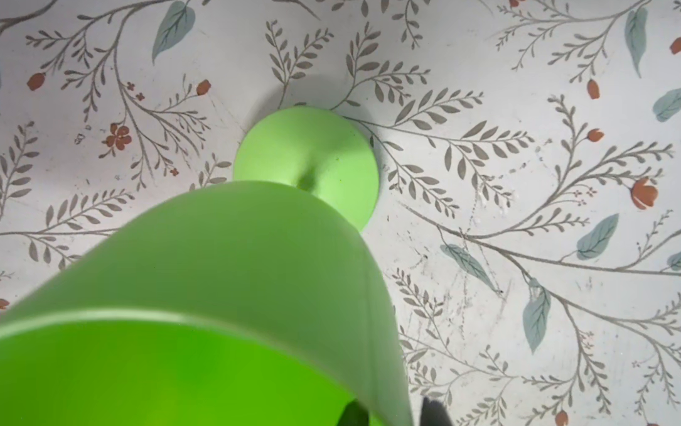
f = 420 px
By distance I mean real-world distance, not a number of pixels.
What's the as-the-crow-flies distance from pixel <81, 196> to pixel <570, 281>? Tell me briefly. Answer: Looks like 270 mm.
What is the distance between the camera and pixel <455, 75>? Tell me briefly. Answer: It's 217 mm away.
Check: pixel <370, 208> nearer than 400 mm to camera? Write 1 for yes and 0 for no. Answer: 1
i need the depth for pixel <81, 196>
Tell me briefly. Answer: It's roughly 245 mm from the lens.
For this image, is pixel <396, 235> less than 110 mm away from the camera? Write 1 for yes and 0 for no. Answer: 0
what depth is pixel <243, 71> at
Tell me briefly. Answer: It's roughly 227 mm from the lens.
